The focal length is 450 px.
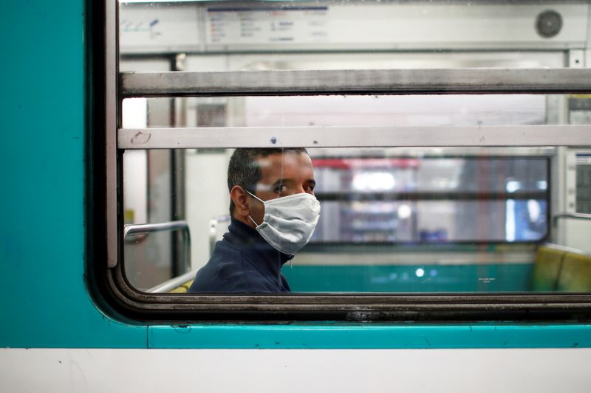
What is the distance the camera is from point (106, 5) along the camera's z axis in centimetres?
128

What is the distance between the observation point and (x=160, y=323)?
127cm

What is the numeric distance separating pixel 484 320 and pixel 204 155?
8.80 feet

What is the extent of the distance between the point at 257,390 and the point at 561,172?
3208 millimetres

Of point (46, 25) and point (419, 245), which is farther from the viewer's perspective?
point (419, 245)

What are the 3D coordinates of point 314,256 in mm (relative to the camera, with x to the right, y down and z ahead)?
(150, 481, 3600)

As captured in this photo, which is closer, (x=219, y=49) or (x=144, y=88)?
(x=144, y=88)

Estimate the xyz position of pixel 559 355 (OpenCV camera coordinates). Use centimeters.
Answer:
(72, 43, 124)

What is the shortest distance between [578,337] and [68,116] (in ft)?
5.02

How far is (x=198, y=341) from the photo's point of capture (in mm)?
1242

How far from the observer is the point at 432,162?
3.68 meters

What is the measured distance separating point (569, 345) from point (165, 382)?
1113 mm

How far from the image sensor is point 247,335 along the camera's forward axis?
1.24 meters

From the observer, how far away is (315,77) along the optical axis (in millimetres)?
1285

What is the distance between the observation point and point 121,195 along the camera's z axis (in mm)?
1314

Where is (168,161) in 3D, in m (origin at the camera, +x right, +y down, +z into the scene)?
(-1.01, -0.28, 3.62)

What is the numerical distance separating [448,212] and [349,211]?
0.81m

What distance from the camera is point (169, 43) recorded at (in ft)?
11.5

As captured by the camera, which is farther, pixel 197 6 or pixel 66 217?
pixel 197 6

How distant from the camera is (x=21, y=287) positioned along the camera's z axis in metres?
1.26

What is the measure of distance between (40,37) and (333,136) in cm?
86
